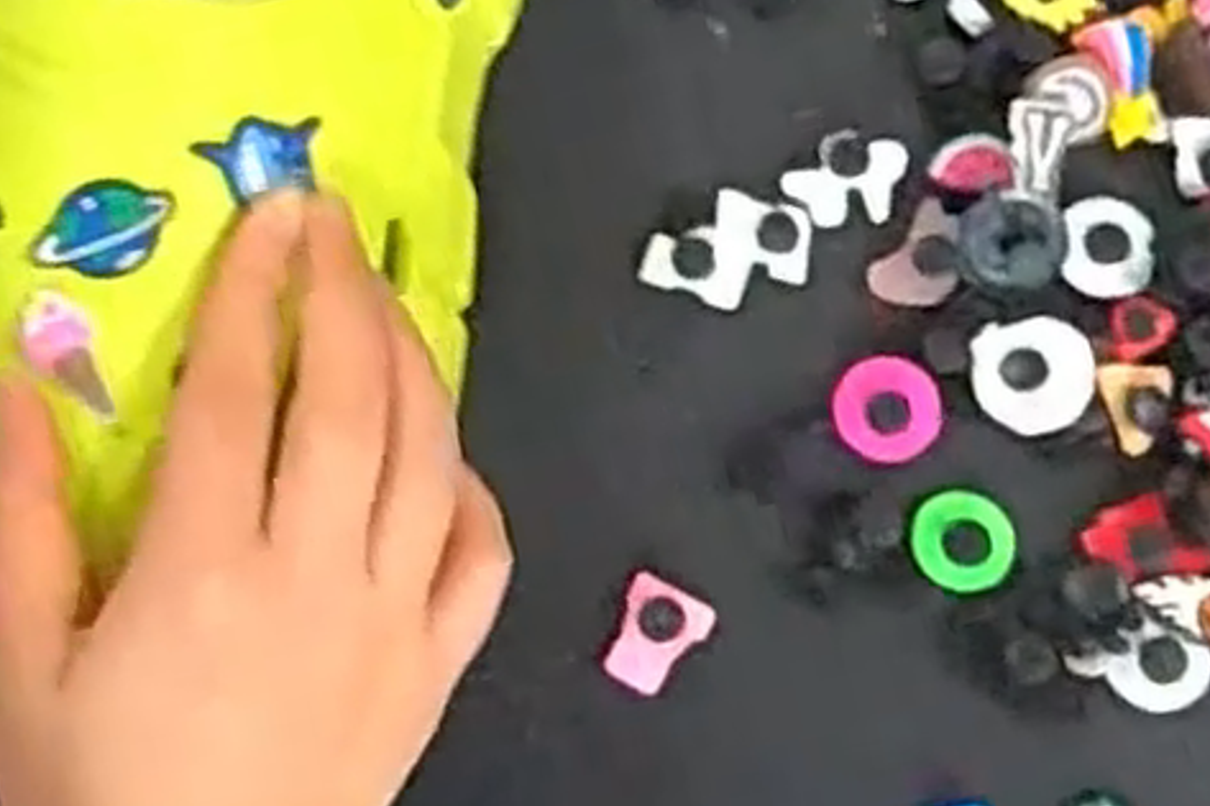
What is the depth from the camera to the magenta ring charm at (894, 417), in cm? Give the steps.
Edge pixels: (829, 411), (944, 411)
Actual span parallel to the image plane ≈ 2.9 cm
Span in the image = 944 - 829 = 115 px
Focal length ≈ 1690 px
Distance from the camera = focal length * actual span / span in the image = 1690 * 2.9 / 115 = 42.6 cm
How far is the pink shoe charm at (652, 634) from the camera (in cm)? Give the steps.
Edge pixels: (681, 587), (624, 689)
Actual span parallel to the image plane ≈ 2.8 cm
Span in the image = sqrt((681 - 624)^2 + (689 - 587)^2) = 117 px
Distance from the camera = focal length * actual span / span in the image = 1690 * 2.8 / 117 = 40.4 cm
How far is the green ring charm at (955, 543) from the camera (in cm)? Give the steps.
Edge pixels: (906, 542), (1018, 542)
Actual span parallel to the image plane ≈ 2.8 cm
Span in the image = 1018 - 906 = 112 px
Distance from the camera = focal length * actual span / span in the image = 1690 * 2.8 / 112 = 42.2 cm
